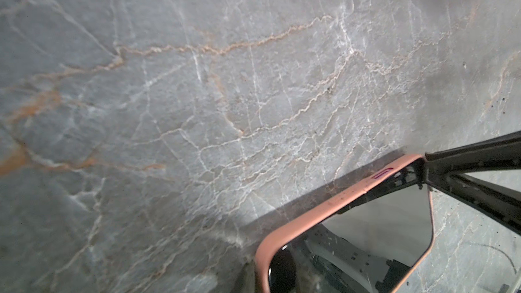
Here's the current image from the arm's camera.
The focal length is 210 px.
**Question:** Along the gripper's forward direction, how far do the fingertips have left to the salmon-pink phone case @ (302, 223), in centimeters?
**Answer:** About 1.6 centimeters, forward only.

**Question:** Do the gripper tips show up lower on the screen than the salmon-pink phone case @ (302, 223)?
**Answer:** Yes.

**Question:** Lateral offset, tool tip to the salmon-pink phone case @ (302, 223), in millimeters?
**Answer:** Best guess: 15 millimeters right.

